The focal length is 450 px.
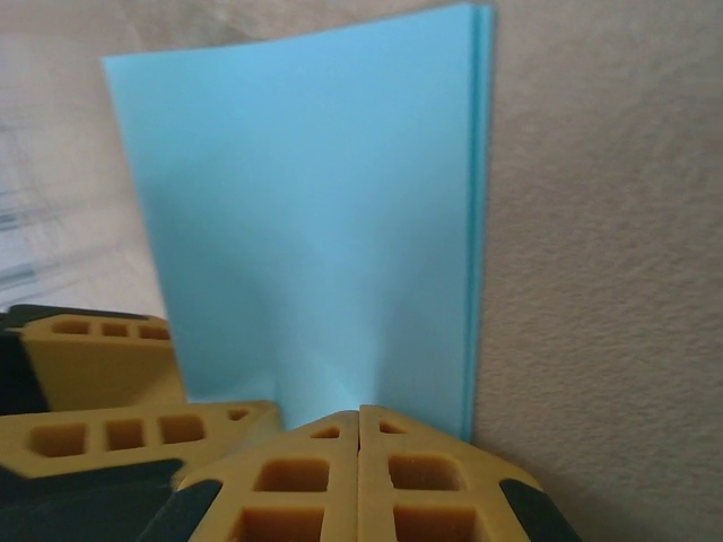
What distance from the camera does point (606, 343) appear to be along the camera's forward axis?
0.056 meters

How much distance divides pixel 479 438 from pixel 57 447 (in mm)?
84

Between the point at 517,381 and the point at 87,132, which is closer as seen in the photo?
the point at 517,381

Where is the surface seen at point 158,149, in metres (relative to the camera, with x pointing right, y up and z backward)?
(-0.048, 0.029, -0.106)

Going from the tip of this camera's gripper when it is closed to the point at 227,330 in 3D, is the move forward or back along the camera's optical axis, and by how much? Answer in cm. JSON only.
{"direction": "forward", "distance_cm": 2.6}

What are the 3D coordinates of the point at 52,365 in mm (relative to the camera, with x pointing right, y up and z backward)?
(-86, -27, -124)

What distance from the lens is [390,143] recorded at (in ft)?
0.228

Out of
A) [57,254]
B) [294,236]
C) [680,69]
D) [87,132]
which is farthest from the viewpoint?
[57,254]

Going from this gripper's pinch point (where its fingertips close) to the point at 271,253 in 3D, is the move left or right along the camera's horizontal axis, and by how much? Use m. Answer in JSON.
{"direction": "left", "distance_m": 0.020}

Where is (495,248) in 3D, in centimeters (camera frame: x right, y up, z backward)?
(1.9, 0.3, -6.3)

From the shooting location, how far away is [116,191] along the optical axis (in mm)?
184

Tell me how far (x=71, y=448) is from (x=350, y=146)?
8.4 cm

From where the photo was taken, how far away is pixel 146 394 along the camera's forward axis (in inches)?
5.46

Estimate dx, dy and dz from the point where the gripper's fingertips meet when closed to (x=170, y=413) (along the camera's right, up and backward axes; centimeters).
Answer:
(-4.5, 0.0, -0.9)

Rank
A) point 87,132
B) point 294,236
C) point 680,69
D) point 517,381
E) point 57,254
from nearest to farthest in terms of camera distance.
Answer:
point 680,69 < point 517,381 < point 294,236 < point 87,132 < point 57,254

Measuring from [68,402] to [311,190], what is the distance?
0.102 metres

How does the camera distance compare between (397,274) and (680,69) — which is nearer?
(680,69)

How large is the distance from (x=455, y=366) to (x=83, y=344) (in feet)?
0.358

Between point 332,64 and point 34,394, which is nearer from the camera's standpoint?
point 332,64

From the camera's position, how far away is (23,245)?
1.802 feet

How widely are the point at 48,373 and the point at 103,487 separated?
0.063m

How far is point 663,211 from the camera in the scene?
0.046 m

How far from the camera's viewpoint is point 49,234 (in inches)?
14.18

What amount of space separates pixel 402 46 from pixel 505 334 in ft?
0.145

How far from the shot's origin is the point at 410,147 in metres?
0.067

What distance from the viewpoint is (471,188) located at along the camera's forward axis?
62mm

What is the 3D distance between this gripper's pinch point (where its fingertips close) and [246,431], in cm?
3.0
